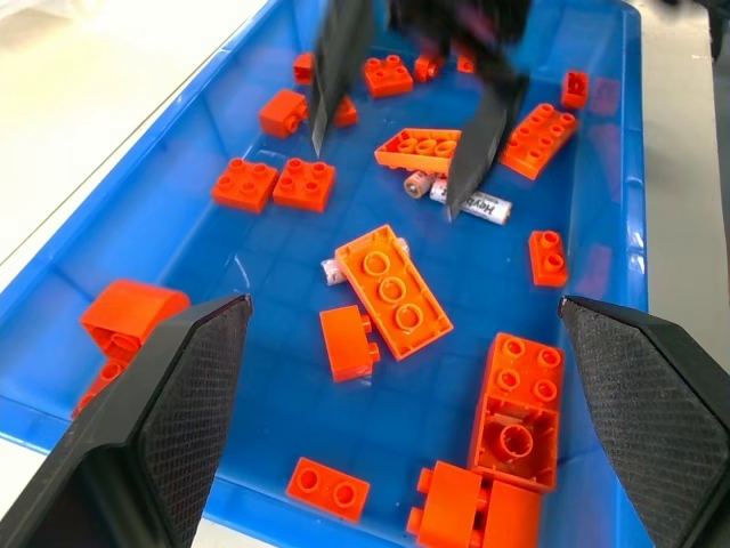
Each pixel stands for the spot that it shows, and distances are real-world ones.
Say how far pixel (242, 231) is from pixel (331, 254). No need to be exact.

The real-world distance between pixel (242, 231) and pixel (331, 254) is approximately 53 millimetres.

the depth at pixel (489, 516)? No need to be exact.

Measured from the camera, pixel (489, 516) is 159 millimetres away.

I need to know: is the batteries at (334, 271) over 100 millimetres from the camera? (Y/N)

Y

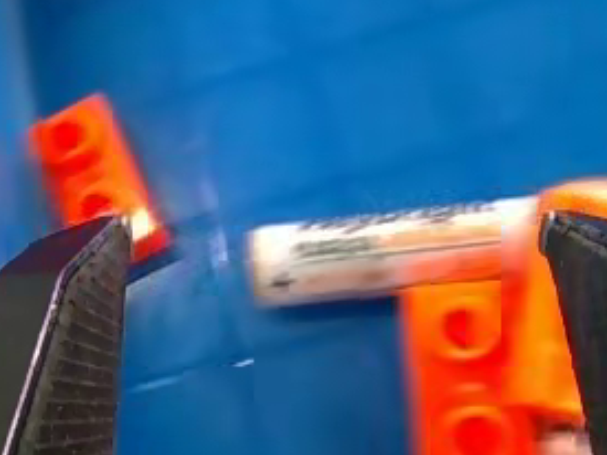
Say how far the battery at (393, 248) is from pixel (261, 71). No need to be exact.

The real-world distance between the battery at (393, 248) and pixel (261, 71) is approximately 47 millimetres.

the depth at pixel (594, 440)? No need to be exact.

Measured from the camera, pixel (594, 440) is 96 millimetres away.

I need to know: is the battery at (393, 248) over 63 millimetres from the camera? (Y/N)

Y

